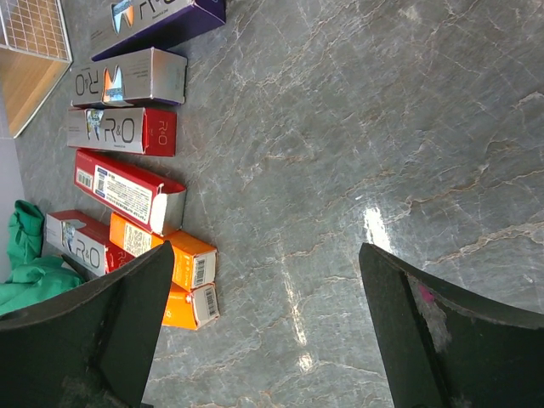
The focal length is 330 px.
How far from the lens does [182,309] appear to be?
33.1 cm

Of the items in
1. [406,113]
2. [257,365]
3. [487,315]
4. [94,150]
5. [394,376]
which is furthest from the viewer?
[94,150]

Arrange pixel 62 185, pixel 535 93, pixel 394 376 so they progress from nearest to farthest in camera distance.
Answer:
pixel 394 376
pixel 535 93
pixel 62 185

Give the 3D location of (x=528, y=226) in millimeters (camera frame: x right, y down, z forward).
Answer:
(146, 12, 186)

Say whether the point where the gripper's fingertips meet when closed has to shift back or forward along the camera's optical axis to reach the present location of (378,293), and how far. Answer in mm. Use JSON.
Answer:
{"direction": "back", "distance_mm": 24}

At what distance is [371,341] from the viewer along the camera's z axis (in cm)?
24.9

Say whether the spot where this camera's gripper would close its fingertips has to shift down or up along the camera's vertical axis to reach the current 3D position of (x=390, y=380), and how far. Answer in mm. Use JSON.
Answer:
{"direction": "down", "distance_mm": 41}

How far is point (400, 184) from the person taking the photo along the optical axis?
22.7 centimetres

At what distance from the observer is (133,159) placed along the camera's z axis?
0.420 metres

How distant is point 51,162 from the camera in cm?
58.9

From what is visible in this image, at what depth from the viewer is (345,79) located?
0.245 metres

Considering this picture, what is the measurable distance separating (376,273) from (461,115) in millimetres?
134

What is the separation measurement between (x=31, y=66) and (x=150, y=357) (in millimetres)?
658

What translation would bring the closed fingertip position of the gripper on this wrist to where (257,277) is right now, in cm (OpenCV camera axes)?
(-1.0, 4.8, 16.3)

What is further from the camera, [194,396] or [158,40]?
[194,396]

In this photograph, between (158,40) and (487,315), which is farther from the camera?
(158,40)

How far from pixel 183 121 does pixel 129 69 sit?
0.245ft

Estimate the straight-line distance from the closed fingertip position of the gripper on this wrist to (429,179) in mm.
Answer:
130

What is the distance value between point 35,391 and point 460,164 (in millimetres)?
224

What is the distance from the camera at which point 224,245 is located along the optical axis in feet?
1.101

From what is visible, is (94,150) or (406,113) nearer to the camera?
(406,113)

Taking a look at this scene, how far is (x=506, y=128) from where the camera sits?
189 millimetres

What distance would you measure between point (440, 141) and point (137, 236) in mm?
315

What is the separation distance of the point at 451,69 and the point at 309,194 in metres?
0.129

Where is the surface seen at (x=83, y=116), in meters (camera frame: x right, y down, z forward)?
(-0.235, -0.111, 0.415)

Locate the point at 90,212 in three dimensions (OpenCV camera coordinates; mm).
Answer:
(-278, 11, 509)

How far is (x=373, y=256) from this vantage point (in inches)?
5.16
